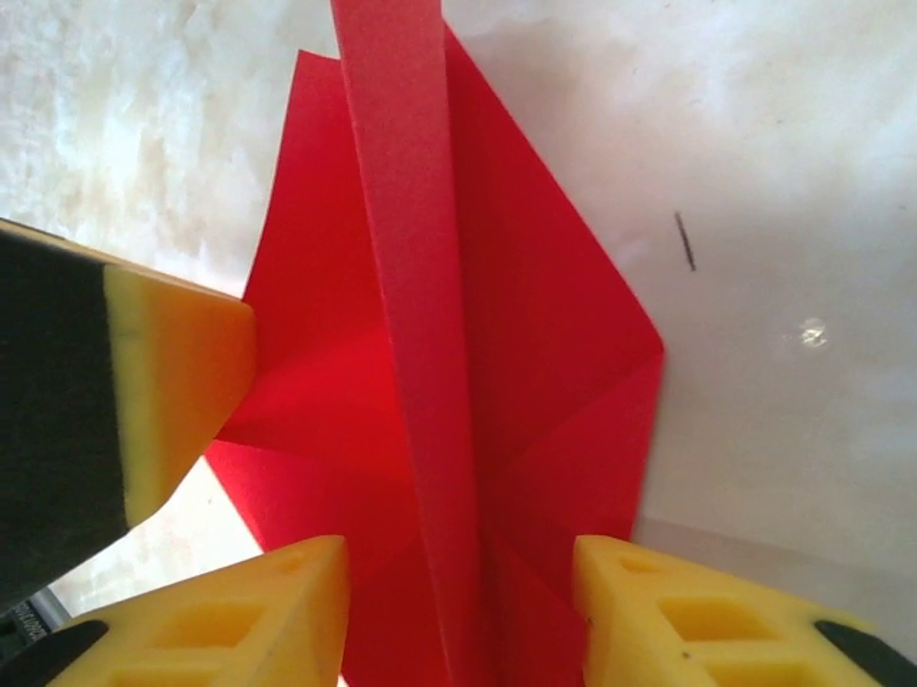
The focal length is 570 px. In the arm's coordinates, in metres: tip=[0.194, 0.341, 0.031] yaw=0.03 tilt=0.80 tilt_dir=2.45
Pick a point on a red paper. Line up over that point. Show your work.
Red paper: at (447, 411)
Spot straight below the gripper: (518, 537)
Gap right in the image ≈ -0.007 m
Gap up in the image ≈ 0.025 m
Image right, in the arm's axes = (cos(yaw), sin(yaw)) = (cos(0.03), sin(0.03)) = (1.000, 0.030)
Image up, in the arm's axes = (-sin(yaw), cos(yaw)) = (-0.030, 1.000)
Move = gap right · image right + gap up · image up = -0.007 · (1.000, 0.030) + 0.025 · (-0.030, 1.000) = (-0.008, 0.025) m
Target = tip + move = (0.194, 0.341) + (-0.008, 0.025) = (0.186, 0.366) m
Distance to move = √((-0.008)² + 0.025²) = 0.026 m
Lined up before the move (within 0.02 m)? 0.026 ≥ 0.02, so no
